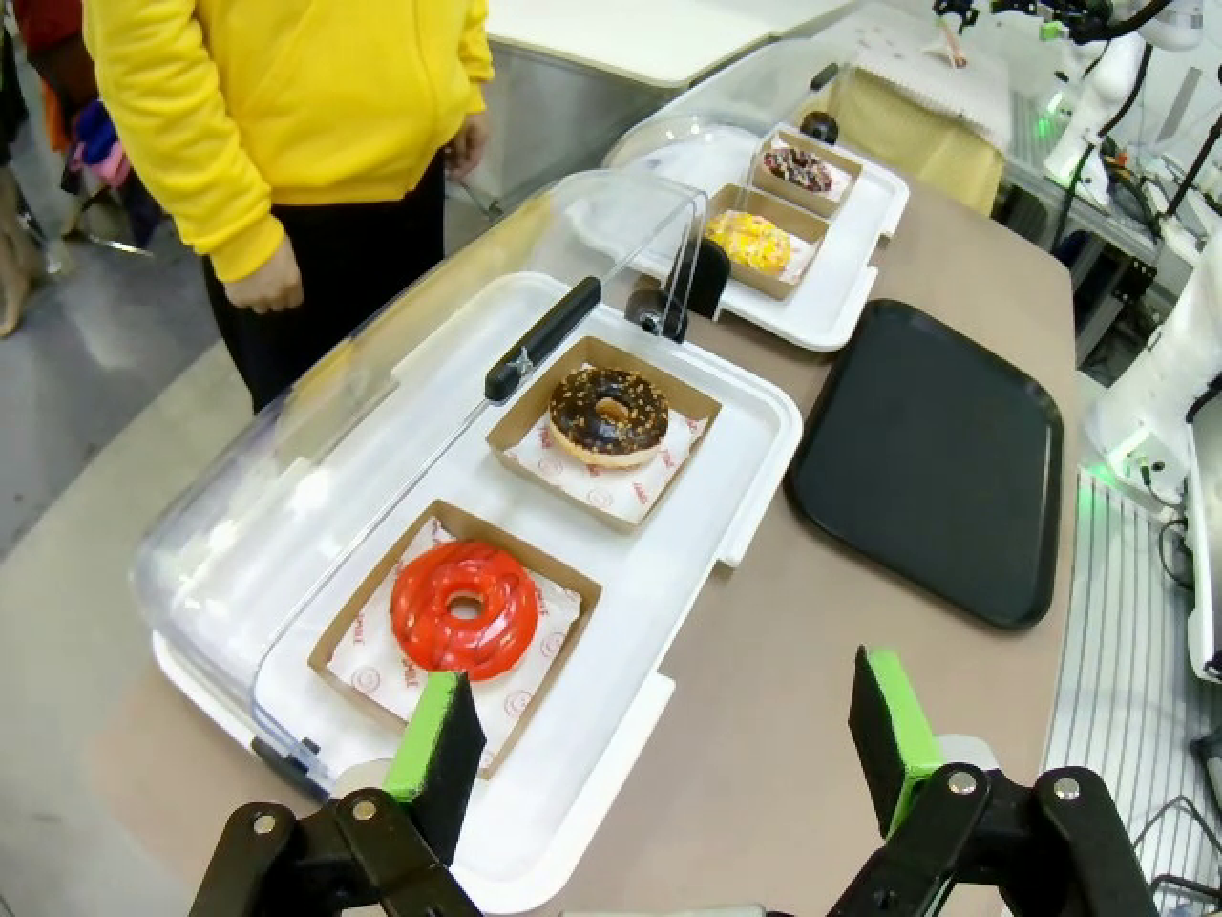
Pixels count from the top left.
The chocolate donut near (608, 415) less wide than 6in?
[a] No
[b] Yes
b

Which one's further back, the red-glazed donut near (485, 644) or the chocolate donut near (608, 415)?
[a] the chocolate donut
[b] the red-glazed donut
a

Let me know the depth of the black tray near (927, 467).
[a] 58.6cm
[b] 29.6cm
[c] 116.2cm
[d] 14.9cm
a

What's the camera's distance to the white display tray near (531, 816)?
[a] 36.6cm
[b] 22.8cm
a

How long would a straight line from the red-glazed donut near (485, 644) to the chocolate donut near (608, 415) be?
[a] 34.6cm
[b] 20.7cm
b

